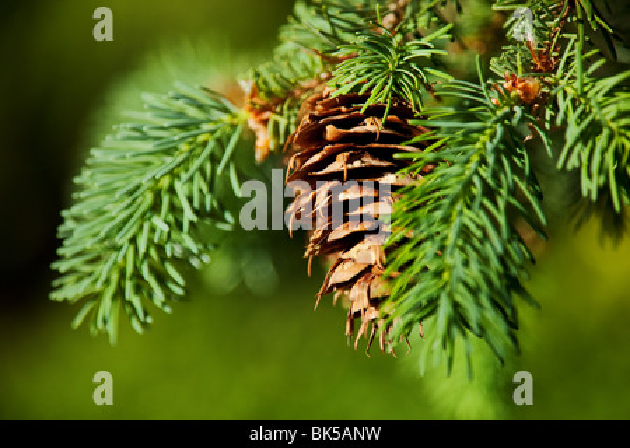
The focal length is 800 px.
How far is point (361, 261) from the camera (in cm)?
22.5
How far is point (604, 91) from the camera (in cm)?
21.5
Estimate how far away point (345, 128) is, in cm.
24.0
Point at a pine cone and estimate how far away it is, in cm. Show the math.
Position in the image: (366, 198)
Opposite edges: (349, 94), (354, 346)
Size in pixels = √((354 − 349)² + (346 − 94)²) = 252 px
Real size ≈ 7.3 cm
Depth = focal length × real size ÷ size in pixels = 800 × 7.3 ÷ 252 = 23.2 cm
